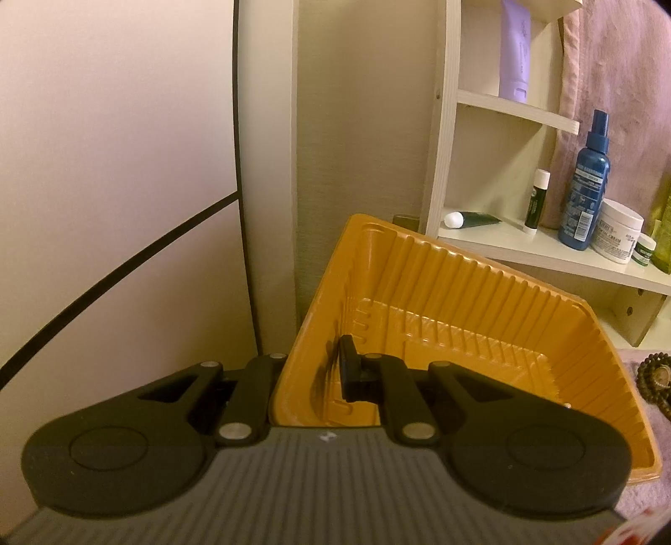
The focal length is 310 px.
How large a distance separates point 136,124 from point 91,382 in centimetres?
19.7

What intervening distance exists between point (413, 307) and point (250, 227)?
0.741 feet

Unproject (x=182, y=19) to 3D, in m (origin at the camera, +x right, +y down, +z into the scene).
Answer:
(-0.126, -0.212, 0.183)

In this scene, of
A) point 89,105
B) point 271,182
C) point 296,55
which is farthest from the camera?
point 271,182

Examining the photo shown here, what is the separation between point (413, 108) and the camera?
0.31 metres

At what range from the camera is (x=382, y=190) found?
373 mm

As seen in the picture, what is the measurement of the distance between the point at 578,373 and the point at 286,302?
1.220 feet

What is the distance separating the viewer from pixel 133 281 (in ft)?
0.70

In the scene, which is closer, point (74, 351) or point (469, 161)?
point (74, 351)

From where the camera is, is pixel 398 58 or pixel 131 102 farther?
pixel 398 58

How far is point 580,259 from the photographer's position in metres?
0.24

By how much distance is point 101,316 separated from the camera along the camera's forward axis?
183mm

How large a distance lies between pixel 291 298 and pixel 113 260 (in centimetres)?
26.6

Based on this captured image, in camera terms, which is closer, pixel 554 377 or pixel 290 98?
pixel 554 377

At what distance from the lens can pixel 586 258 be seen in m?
0.24

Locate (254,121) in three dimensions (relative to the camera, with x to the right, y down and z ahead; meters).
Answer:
(-0.083, -0.160, 0.313)

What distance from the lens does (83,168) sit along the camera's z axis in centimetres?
14.9

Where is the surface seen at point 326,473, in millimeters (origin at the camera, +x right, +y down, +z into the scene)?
(0, 37, 46)

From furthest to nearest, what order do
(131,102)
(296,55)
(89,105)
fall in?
(296,55) > (131,102) > (89,105)

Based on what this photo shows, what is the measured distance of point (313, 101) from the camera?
1.069ft

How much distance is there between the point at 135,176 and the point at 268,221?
0.19 meters

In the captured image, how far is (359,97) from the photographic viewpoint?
317mm

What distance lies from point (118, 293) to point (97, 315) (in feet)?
0.09
